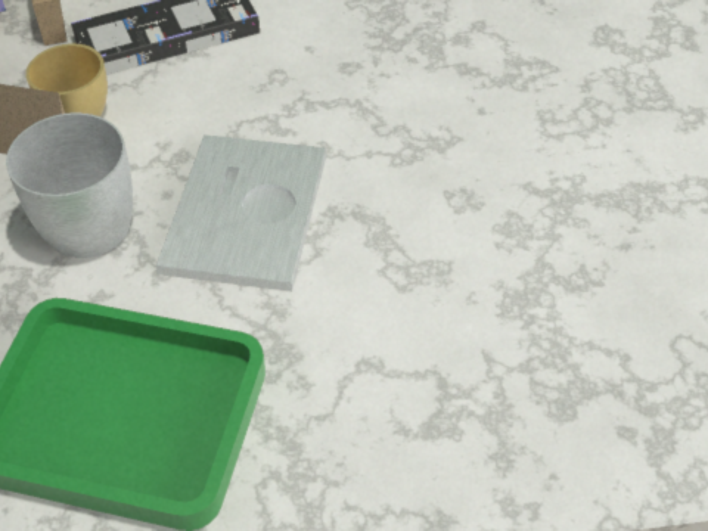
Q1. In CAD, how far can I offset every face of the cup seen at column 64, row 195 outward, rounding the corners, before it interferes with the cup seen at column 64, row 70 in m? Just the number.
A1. 0.047

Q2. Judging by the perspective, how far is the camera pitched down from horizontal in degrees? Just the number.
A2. 51

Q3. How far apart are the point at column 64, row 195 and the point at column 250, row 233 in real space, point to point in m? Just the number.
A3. 0.115

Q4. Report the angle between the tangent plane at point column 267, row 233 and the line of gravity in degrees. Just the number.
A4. 90

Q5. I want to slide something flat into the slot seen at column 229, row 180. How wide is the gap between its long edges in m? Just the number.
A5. 0.008

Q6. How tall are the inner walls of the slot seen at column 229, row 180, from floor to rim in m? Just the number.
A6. 0.005

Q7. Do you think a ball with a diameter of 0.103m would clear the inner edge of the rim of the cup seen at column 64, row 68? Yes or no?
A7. No.

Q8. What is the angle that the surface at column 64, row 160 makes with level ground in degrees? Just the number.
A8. 84

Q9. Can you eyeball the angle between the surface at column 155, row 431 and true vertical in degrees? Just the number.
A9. 90

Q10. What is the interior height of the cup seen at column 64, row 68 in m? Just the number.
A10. 0.038

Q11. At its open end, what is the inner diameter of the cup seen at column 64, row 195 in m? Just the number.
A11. 0.066

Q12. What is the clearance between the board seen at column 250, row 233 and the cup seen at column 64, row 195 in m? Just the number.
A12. 0.025

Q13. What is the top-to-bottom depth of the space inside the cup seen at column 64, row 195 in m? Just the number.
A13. 0.062

